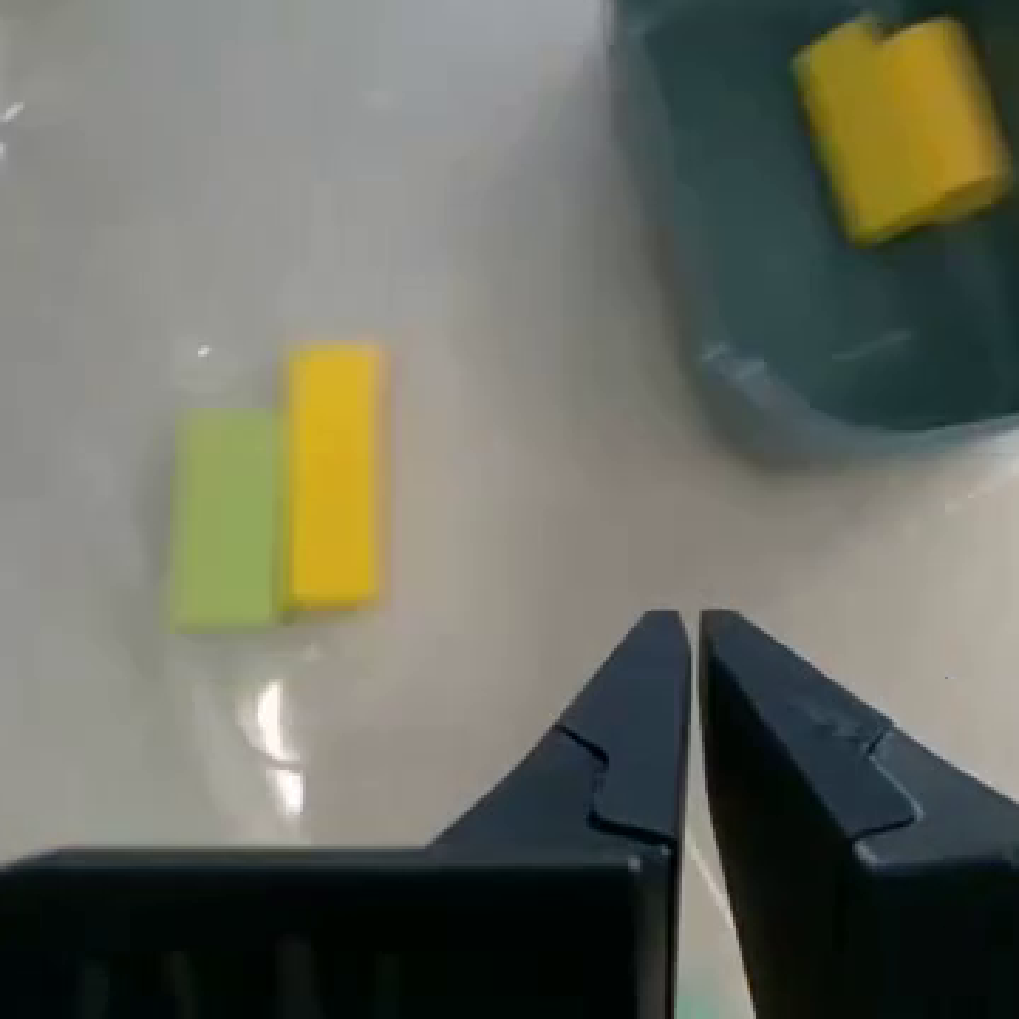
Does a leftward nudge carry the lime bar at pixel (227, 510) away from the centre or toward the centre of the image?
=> away from the centre
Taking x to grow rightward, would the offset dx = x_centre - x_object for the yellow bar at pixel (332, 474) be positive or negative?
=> positive
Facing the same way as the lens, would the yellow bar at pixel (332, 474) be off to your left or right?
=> left
